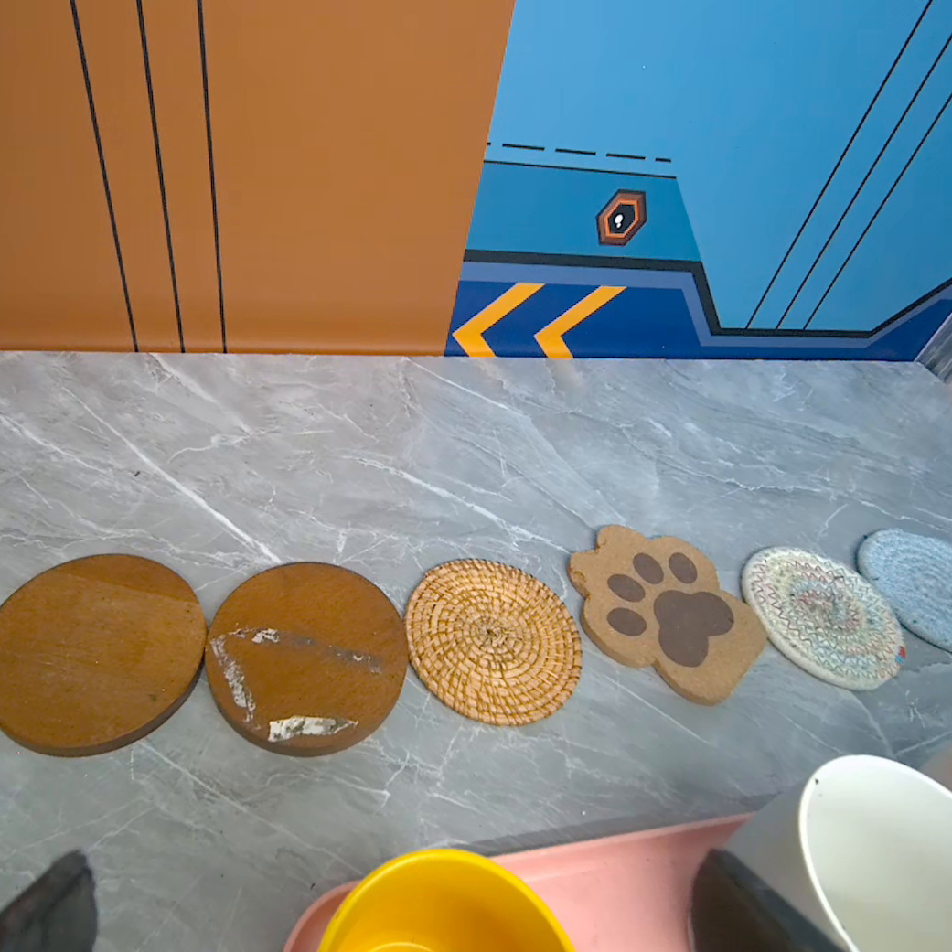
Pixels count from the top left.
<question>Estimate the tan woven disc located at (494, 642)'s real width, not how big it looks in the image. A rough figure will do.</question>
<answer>106 mm.</answer>
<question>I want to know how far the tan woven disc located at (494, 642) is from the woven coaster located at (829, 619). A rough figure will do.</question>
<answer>234 mm.</answer>
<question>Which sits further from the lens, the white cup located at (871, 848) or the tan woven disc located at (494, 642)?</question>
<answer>The tan woven disc.</answer>
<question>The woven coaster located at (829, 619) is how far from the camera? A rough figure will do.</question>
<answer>407 mm.</answer>
